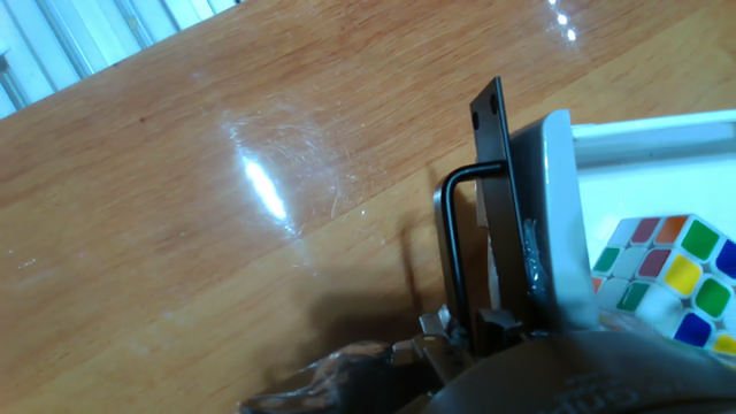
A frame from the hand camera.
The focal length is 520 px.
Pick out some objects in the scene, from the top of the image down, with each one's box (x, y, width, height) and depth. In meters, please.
white plastic tray: [573, 110, 163, 157]; 0.293 m
colorful puzzle cube: [592, 215, 144, 140]; 0.230 m

